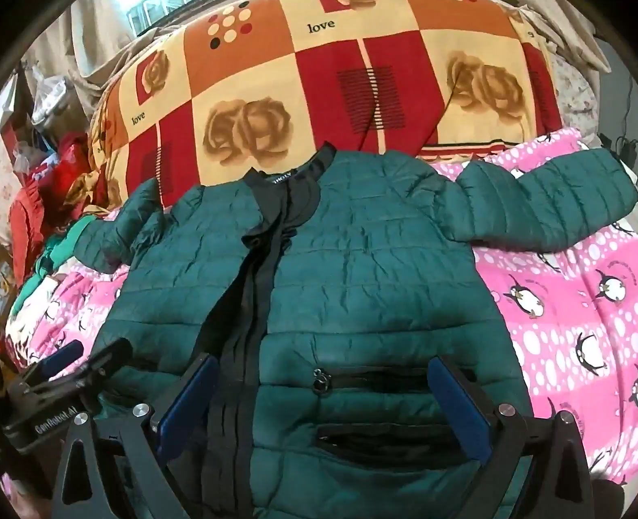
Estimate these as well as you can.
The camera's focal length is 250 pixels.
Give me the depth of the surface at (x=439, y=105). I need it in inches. 14.5in.
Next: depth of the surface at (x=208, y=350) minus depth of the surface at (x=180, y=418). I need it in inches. 4.6in.
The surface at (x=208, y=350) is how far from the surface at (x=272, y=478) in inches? 4.4in.
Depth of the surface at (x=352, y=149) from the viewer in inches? 16.6in.
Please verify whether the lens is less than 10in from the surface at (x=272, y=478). Yes.
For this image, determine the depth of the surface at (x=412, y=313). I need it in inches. 7.2in.
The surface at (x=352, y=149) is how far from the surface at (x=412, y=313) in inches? 13.4in.
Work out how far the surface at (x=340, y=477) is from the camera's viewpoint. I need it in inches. 4.3in.
